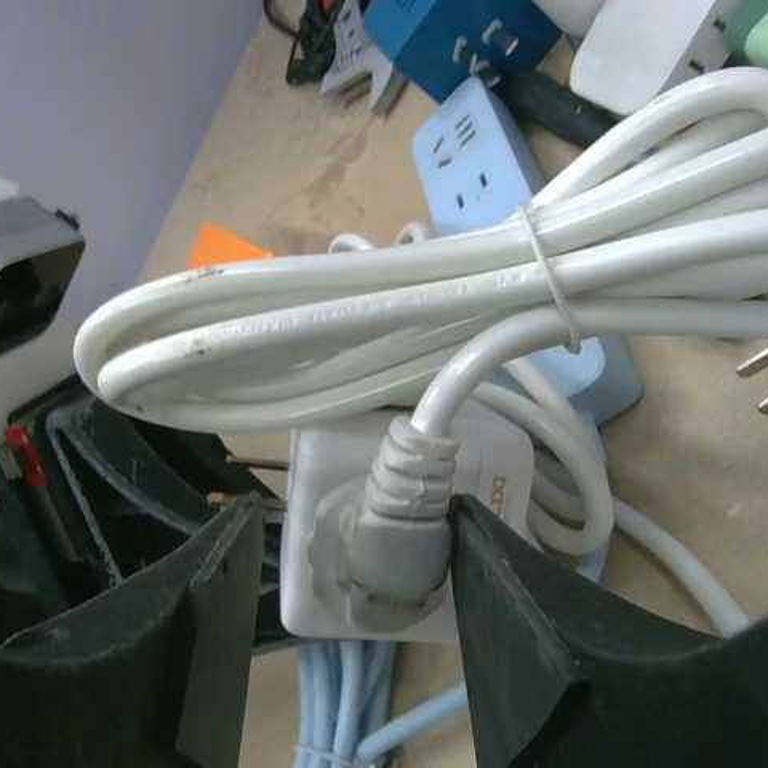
To give the blue power strip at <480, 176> more sideways clearance from the white plug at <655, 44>, which way should the blue power strip be slid in the image, right or left?
A: left
B: right
A
Which side of the gripper, left or right, faces away from the blue power strip in the camera image?
A: right
B: left
B
Would moving the gripper right in the camera's view bring it closer to the white plug?
A: no
B: yes
B
Stretching a string straight from the camera to each, which of the white plug or the white socket block at <335, 447> needs less string?
A: the white socket block
B: the white plug
A
